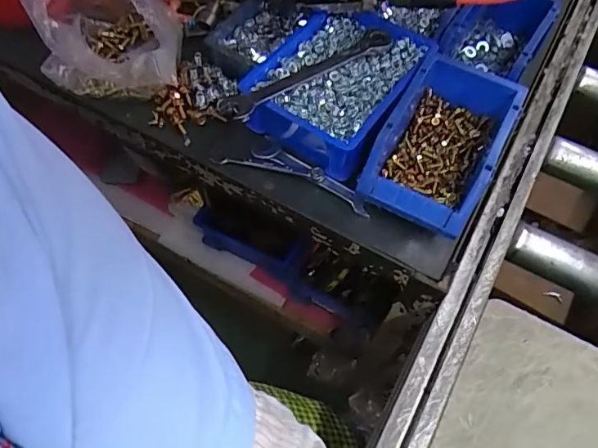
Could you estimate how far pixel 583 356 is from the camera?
43.9cm

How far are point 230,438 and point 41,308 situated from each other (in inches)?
4.81

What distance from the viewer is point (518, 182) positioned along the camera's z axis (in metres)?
0.542

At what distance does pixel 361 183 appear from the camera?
475mm

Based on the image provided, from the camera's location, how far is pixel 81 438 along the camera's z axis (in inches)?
7.62

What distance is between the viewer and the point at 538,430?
0.409 metres

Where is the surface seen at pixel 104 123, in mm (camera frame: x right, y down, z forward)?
(-227, -118, 562)

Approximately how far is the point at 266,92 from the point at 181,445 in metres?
0.362

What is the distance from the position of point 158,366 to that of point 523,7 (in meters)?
0.636

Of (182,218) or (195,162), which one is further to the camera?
(182,218)

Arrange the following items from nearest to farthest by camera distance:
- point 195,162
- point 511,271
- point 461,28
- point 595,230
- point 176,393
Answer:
point 176,393 < point 195,162 < point 461,28 < point 511,271 < point 595,230

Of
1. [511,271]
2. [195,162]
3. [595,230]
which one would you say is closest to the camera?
[195,162]

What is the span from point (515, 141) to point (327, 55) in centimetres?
24.6

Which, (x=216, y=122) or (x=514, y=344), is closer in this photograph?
(x=514, y=344)

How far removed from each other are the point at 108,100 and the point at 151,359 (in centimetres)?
43.2

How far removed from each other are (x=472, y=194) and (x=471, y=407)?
194 millimetres

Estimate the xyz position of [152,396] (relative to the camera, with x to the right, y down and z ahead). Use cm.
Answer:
(-6.2, 7.2, 20.1)

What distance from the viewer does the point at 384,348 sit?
2.095 ft

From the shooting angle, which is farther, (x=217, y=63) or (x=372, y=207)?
(x=217, y=63)

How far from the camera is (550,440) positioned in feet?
1.329

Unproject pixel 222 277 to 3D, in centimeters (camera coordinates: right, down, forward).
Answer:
(-13.9, 9.7, 86.4)

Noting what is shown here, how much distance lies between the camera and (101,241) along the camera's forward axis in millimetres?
193

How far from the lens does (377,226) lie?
0.491 metres
